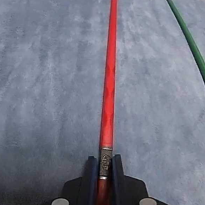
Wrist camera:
1. Who's farther from the camera here, the spot at pixel (x=147, y=19) or the red chopstick at (x=110, y=74)?
the spot at pixel (x=147, y=19)
2. Who's farther from the camera here, the spot at pixel (x=120, y=134) or the spot at pixel (x=46, y=25)?
the spot at pixel (x=46, y=25)
3. Could you estimate how far the spot at pixel (x=108, y=113) is from the camera? No need to be exact.
around 0.14 m
